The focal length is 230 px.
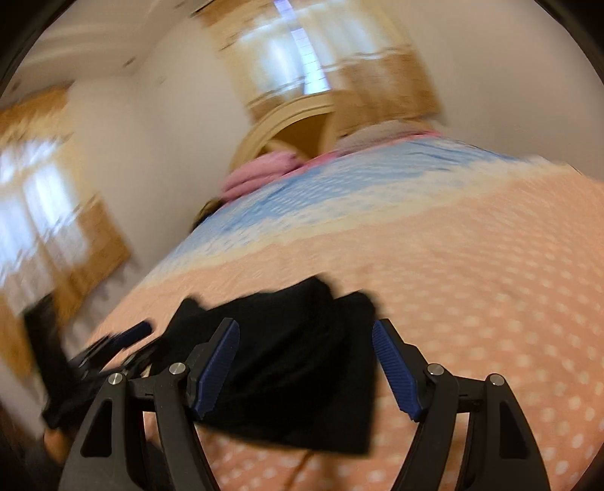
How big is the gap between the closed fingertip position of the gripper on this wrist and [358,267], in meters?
0.180

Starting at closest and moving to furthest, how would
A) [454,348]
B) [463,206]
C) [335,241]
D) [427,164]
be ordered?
[454,348]
[463,206]
[335,241]
[427,164]

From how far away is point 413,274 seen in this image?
22.9 centimetres

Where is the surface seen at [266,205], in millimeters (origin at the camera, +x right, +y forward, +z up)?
(-156, 929, 227)

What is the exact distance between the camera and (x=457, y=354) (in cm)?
13.1

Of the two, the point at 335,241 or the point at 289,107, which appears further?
the point at 289,107

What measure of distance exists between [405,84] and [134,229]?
2.488m

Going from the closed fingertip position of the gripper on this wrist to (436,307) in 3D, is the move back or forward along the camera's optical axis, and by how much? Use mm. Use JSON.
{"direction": "forward", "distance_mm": 48}

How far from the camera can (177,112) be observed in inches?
68.53

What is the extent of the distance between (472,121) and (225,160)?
2.235 m

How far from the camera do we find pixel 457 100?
3.898 feet

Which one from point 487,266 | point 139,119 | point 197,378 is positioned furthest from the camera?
point 139,119

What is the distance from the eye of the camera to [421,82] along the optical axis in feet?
3.915

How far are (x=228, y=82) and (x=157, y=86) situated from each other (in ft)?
3.050

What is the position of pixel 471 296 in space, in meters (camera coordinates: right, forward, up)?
(0.144, 0.161, -0.031)

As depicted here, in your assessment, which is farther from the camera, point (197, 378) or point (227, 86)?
point (227, 86)

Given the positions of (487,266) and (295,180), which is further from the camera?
(295,180)

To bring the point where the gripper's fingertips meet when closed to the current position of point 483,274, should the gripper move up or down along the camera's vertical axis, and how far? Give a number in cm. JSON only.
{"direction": "up", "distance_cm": 2.4}

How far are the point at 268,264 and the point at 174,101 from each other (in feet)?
7.858

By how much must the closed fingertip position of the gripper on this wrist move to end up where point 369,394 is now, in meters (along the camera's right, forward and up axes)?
(0.046, 0.016, -0.062)

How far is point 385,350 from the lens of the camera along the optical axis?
9.4 cm

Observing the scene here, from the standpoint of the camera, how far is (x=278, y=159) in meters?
1.521

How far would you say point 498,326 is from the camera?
123 millimetres

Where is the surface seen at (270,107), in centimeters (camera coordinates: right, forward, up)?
(-28.0, 160.9, 126.9)

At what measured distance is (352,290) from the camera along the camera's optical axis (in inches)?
10.10

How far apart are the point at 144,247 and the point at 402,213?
204.5 centimetres

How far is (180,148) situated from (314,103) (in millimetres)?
1450
